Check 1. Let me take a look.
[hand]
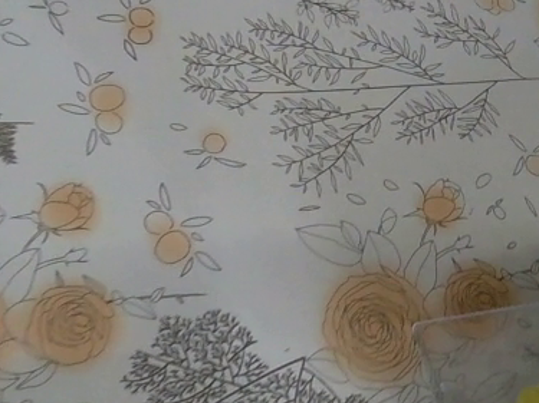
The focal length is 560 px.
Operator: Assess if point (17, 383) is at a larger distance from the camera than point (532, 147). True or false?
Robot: false
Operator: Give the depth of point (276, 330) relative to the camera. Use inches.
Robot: 8
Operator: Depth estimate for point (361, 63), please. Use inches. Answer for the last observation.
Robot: 9
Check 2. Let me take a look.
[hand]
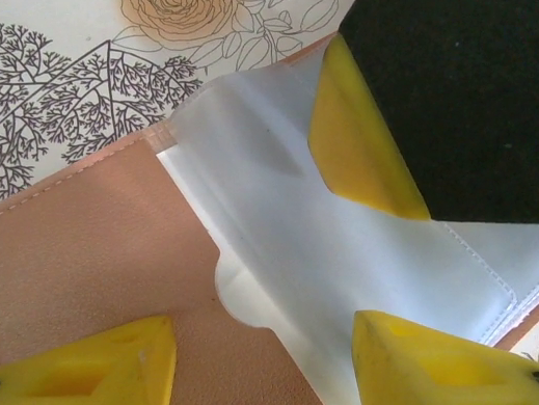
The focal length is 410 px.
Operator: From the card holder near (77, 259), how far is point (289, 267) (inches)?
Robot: 2
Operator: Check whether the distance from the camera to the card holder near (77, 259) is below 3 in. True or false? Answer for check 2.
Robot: false
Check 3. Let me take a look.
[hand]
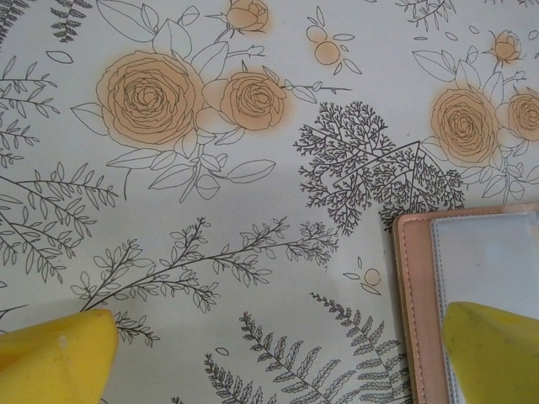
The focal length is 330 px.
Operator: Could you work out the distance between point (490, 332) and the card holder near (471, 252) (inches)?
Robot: 3
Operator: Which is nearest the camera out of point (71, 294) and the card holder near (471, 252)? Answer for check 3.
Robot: point (71, 294)
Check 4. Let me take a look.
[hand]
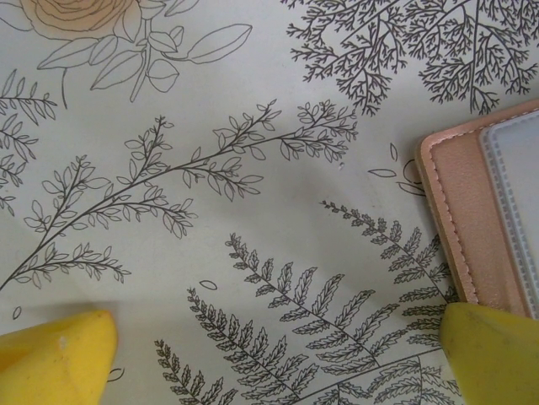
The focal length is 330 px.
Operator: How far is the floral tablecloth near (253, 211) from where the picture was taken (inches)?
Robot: 4
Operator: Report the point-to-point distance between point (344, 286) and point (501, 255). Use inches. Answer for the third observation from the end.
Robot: 2
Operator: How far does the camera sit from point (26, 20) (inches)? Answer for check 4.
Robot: 4
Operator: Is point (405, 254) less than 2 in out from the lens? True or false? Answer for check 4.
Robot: false
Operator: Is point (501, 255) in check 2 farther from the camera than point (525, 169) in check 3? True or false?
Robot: false
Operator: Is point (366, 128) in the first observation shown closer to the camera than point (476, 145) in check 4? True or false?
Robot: false
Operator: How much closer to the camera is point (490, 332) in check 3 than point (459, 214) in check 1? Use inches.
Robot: 6
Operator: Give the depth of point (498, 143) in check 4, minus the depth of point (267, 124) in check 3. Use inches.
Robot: -2
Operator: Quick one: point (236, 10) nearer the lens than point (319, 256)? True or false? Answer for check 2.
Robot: false
